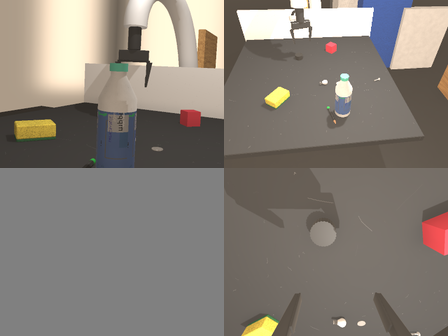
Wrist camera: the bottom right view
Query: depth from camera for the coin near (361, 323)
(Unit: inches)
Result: 13.6 inches.
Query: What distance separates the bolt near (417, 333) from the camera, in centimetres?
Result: 38.3 centimetres.
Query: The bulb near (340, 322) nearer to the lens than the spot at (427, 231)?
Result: No.
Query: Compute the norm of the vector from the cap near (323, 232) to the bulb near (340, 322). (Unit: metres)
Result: 0.270 metres.
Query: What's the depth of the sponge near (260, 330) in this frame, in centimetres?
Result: 28.1 centimetres.
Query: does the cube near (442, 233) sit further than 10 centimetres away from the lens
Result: Yes.
